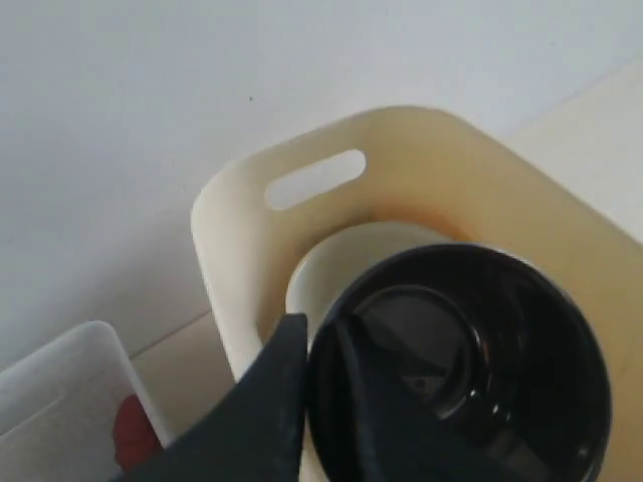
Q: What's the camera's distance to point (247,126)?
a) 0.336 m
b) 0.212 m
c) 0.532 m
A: a) 0.336 m
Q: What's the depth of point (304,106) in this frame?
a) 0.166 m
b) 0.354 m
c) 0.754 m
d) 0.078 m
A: b) 0.354 m
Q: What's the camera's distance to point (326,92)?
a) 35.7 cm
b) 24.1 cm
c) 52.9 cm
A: a) 35.7 cm
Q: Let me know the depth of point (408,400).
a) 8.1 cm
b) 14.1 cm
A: a) 8.1 cm
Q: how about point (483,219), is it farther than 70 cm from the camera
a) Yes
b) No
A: b) No
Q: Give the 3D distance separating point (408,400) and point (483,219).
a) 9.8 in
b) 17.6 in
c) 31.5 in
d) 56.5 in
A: a) 9.8 in
